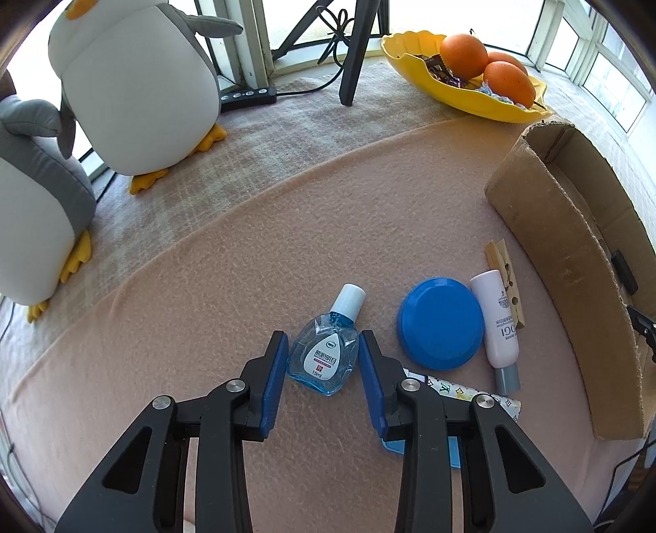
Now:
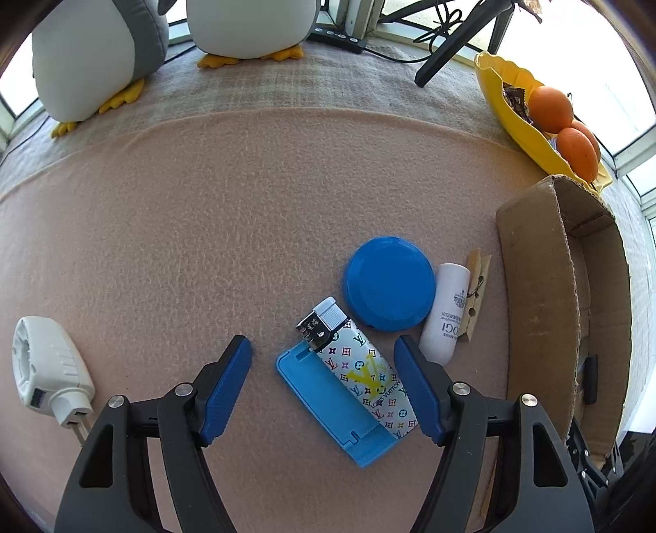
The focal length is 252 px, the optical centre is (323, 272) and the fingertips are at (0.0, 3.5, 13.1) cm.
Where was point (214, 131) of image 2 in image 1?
[191, 260]
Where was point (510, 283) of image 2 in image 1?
[529, 250]
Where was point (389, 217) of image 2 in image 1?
[405, 261]
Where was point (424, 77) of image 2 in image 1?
[348, 94]
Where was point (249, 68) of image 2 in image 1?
[183, 172]
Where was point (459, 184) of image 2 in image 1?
[440, 187]
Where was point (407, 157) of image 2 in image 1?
[385, 189]
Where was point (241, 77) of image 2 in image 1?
[181, 187]
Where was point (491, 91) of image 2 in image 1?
[416, 75]
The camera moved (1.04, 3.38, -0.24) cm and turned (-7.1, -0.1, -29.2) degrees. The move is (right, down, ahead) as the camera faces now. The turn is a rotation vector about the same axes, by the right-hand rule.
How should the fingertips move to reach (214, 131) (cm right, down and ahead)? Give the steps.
Match in image 1: (191, 260)
Lens distortion: too large to triangulate
Estimated depth: about 14.5 cm
Right of the camera: about -7.6 cm
Down from the camera: about -9.9 cm
Offset = (right, down, depth) - fingertips = (-7.6, -9.9, 14.5) - (0.0, 3.5, 13.1) = (-7.6, -13.4, 1.4) cm
Between the fingers? no
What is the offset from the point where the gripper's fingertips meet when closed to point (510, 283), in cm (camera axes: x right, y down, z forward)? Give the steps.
Match in image 1: (529, 250)
Lens distortion: too large to triangulate
Estimated depth: about 13.6 cm
Right of the camera: about 12.6 cm
Down from the camera: about 0.7 cm
Offset = (right, down, depth) - fingertips = (12.6, 0.7, 13.6) - (0.0, 3.5, 13.1) = (12.6, -2.8, 0.5) cm
Between the fingers? no
